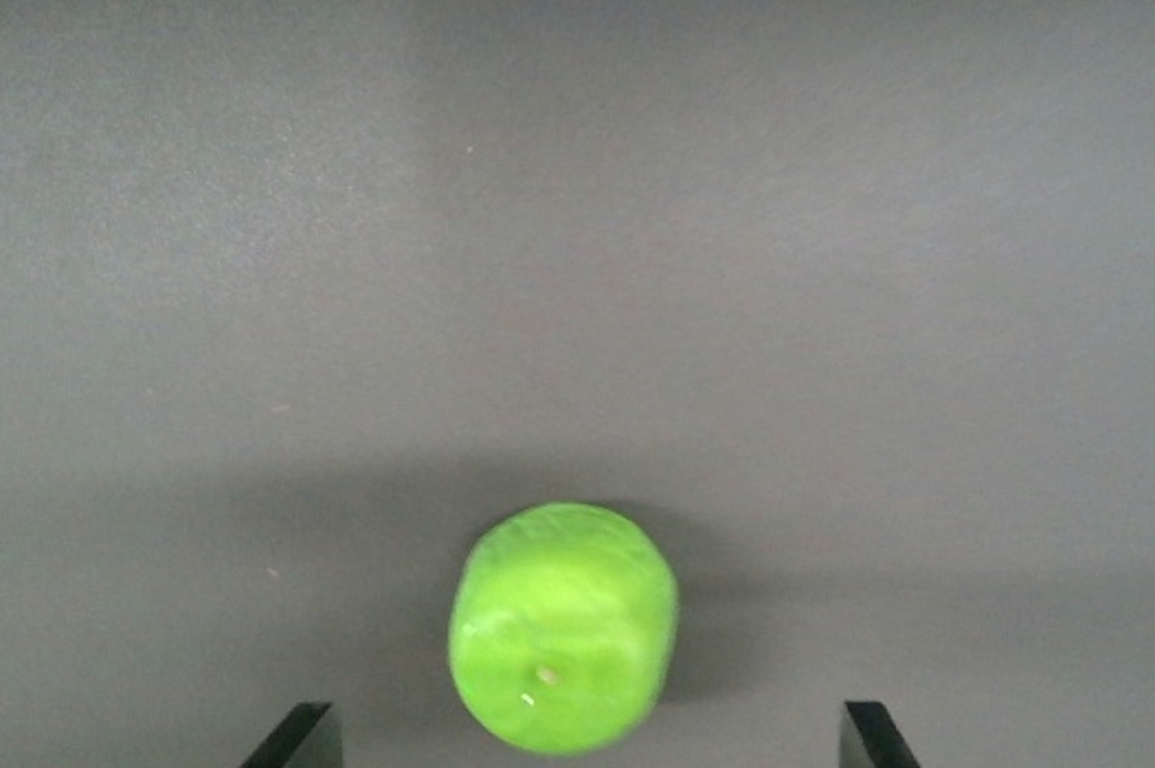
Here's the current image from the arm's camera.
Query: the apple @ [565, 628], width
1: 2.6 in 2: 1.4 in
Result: 1
